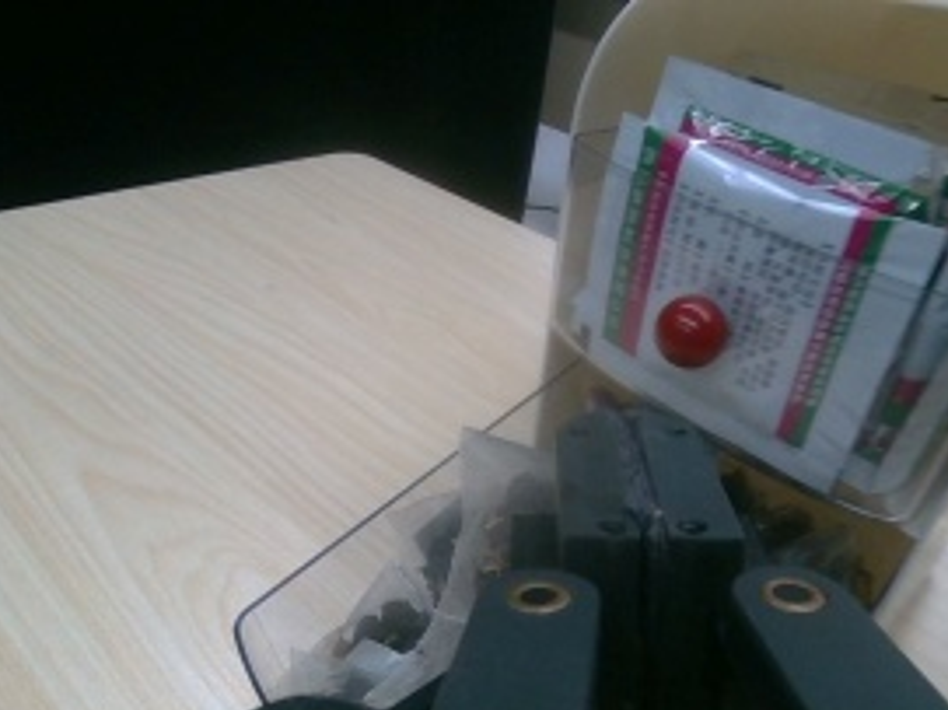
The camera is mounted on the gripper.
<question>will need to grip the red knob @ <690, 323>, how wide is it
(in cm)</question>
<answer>1.6</answer>
